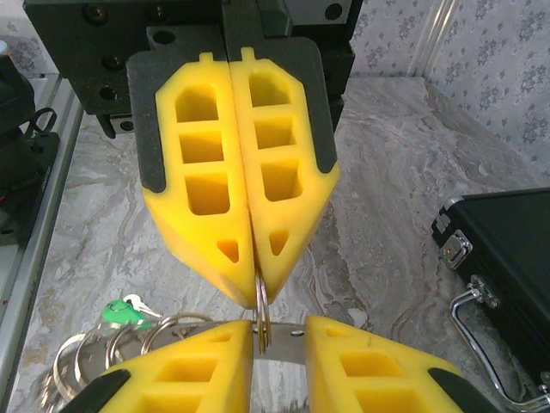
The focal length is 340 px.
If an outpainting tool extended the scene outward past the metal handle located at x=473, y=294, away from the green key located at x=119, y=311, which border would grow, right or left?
right
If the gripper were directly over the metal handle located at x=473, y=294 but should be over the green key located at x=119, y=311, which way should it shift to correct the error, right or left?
left
